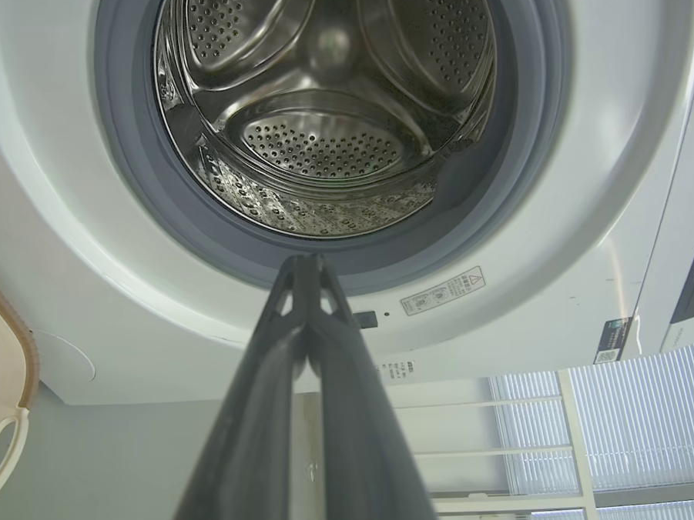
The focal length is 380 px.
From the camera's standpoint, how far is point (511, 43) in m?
0.250

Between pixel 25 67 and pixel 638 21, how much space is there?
1.395 feet

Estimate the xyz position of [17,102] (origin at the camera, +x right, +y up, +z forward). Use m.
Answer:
(-0.263, 0.126, 0.268)

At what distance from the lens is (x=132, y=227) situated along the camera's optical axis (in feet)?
1.120

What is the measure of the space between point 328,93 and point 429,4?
203 millimetres

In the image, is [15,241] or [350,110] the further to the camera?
[350,110]

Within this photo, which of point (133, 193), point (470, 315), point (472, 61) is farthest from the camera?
point (472, 61)

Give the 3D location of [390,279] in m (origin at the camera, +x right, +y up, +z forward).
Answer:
(0.041, -0.019, 0.372)

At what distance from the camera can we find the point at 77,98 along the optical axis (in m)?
0.268

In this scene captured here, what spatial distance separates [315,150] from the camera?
2.354 feet

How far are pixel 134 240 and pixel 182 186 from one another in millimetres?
70

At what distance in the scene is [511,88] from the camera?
0.269m

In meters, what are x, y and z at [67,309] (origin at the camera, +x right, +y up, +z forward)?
(-0.301, -0.054, 0.382)

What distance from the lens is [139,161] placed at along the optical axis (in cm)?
30.3

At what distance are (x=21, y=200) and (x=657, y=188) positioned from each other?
514 millimetres

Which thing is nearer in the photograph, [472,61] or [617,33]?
[617,33]

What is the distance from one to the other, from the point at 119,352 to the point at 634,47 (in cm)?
54.5

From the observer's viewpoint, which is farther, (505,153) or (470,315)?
(470,315)

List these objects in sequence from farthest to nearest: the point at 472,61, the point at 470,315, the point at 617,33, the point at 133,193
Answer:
the point at 472,61, the point at 470,315, the point at 133,193, the point at 617,33

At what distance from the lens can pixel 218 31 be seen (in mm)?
583

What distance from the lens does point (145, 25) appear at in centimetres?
26.3

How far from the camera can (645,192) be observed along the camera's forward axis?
0.968ft

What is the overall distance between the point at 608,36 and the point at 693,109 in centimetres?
7.8
